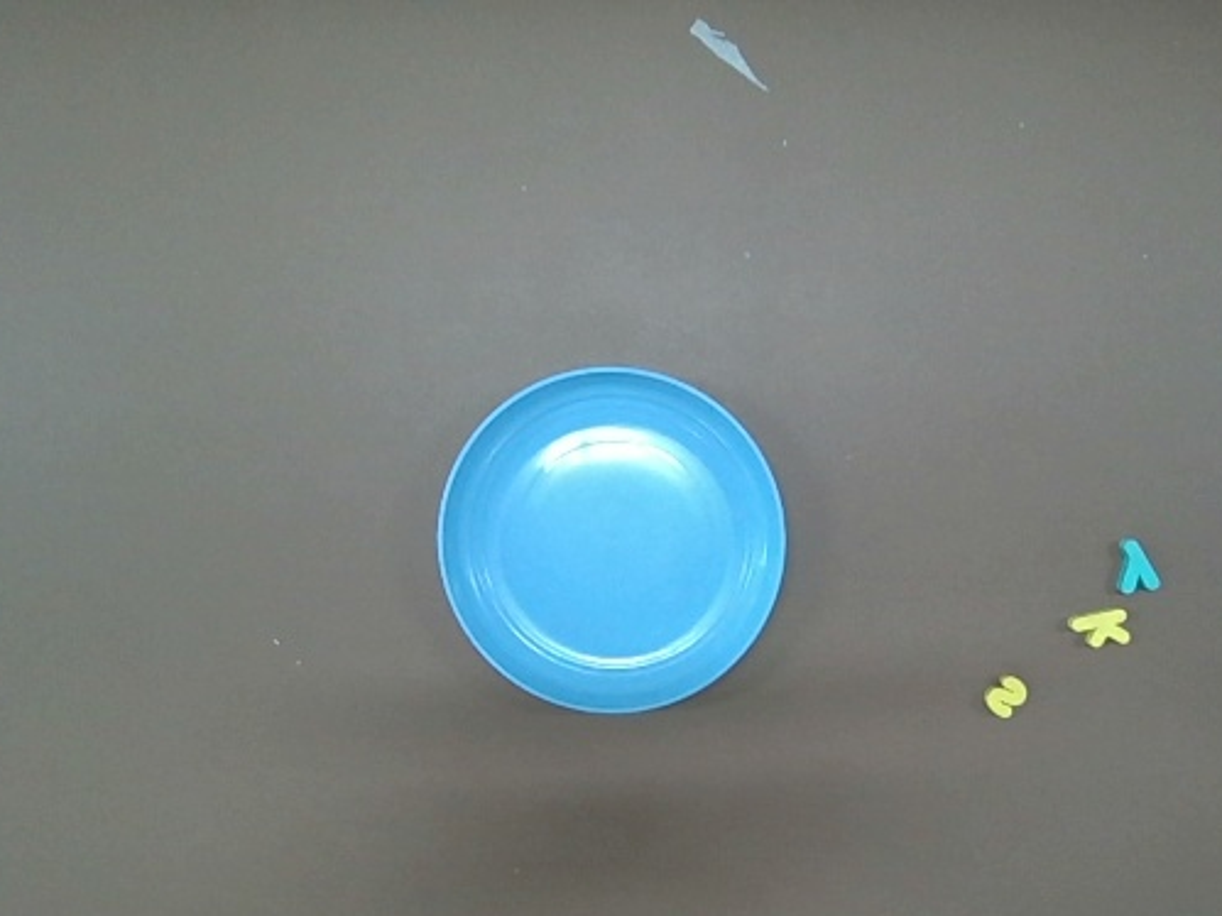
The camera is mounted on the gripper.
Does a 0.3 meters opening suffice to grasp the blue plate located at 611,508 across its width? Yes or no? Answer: Yes.
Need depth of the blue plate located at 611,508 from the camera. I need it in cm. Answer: 55.5
